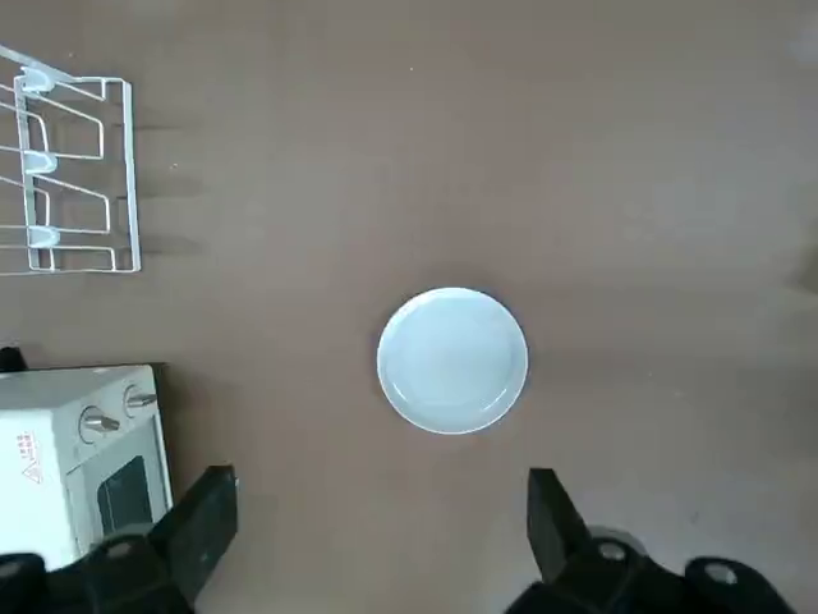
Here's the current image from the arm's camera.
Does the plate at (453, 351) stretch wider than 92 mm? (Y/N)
Y

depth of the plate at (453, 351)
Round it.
about 24 in

